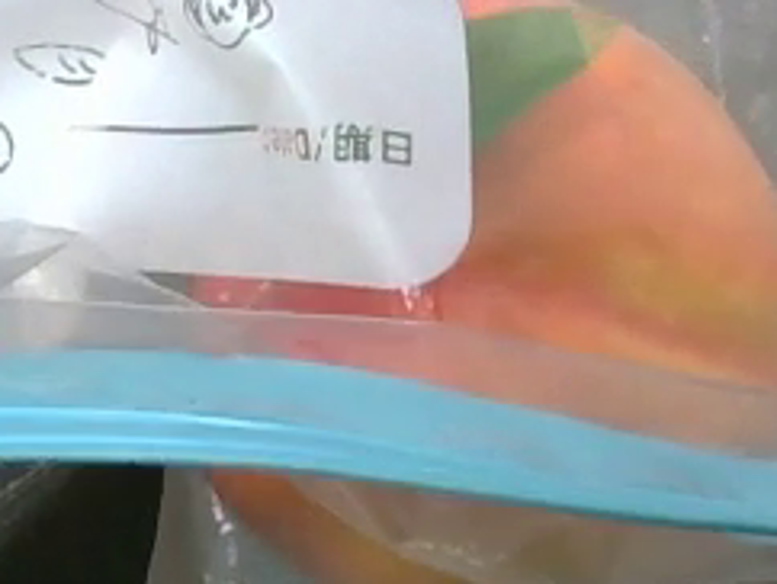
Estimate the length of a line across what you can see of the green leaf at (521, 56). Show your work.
True size ≈ 1.1 cm
Endpoints: (490, 17), (550, 92)
Size in the image = √((550 - 490)² + (92 - 17)²) = 96 px
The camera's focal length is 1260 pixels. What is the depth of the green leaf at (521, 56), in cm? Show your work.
Depth = focal length × true size / size in the image = 1260 × 1.1 / 96 = 14.4 cm
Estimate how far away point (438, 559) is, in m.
0.13
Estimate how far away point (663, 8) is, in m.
0.19
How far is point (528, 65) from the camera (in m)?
0.14
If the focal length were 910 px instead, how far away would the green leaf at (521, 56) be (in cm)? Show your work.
Depth = focal length × true size / size in the image = 910 × 1.1 / 96 = 10.4 cm
